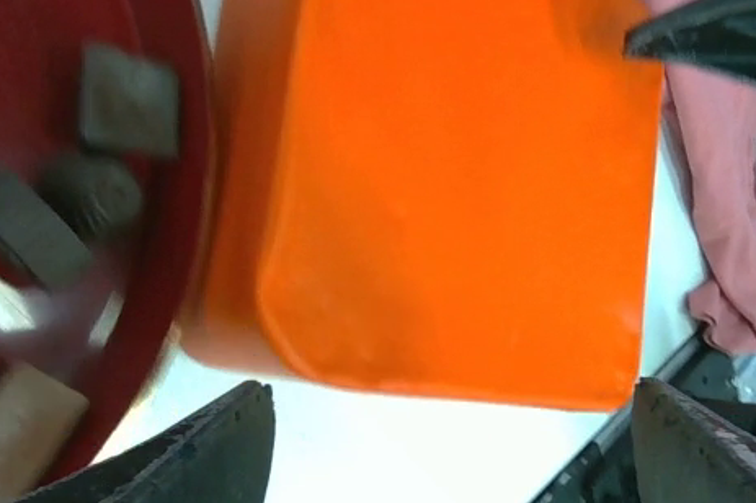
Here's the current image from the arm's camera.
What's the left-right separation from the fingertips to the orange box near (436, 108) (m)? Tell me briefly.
0.005 m to the left, approximately.
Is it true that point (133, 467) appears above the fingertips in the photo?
No.
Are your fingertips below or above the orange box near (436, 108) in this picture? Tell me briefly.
The fingertips appear below the orange box near (436, 108) in the picture.
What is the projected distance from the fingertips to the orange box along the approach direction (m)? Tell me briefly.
0.117 m more.
